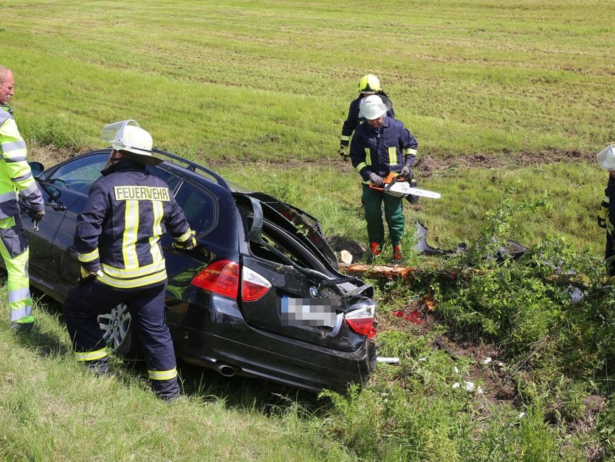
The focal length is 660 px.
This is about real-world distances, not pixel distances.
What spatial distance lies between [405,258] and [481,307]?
1163 millimetres

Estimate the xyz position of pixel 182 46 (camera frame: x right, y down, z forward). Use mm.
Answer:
(-4640, -6811, 24738)

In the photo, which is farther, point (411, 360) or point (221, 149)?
point (221, 149)

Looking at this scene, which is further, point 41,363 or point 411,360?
point 411,360

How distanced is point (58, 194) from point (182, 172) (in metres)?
1.32

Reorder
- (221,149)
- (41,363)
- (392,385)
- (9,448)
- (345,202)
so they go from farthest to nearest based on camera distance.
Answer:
(221,149) > (345,202) > (392,385) > (41,363) > (9,448)

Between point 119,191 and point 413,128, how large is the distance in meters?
10.2

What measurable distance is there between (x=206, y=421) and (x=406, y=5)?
3509 centimetres

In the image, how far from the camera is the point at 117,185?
3852mm

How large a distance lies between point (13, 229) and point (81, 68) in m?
15.8

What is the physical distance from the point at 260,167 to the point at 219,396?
705 cm

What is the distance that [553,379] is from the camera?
4961 mm

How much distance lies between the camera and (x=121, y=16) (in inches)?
1262

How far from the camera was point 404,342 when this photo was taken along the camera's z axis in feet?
17.7

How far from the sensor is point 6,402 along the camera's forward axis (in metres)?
3.27

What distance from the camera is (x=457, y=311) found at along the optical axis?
225 inches

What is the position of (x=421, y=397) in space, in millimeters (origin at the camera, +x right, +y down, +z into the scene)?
(784, 1136, 4524)

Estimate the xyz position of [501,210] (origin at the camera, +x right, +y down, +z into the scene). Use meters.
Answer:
(1.64, -0.17, 5.60)

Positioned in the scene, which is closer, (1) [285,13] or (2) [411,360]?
(2) [411,360]

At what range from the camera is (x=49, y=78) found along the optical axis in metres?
17.8

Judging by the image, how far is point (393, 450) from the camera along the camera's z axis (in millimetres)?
3924

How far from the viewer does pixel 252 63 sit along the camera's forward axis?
21538 mm

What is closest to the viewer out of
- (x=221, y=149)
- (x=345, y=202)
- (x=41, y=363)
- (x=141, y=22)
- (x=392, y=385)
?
(x=41, y=363)
